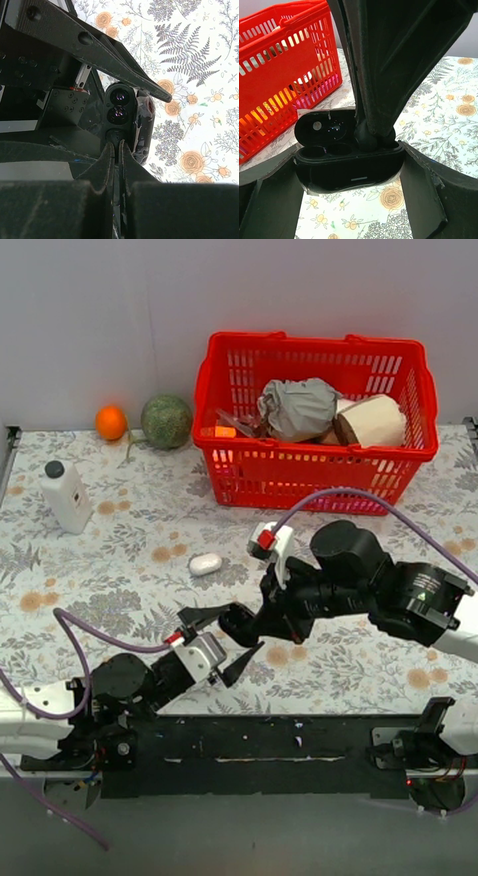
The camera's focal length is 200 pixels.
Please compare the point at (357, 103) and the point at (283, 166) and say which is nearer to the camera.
The point at (283, 166).
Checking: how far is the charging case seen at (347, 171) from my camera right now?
~10.6 cm.
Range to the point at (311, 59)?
~49.9 cm.
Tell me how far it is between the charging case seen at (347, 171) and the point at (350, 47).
~6.7 cm.
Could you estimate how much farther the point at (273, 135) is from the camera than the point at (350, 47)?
~39.7 cm.
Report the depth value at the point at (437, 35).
~10.6 cm.
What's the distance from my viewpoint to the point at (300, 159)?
~10.4 cm.
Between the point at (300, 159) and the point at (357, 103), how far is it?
~4.5 cm.
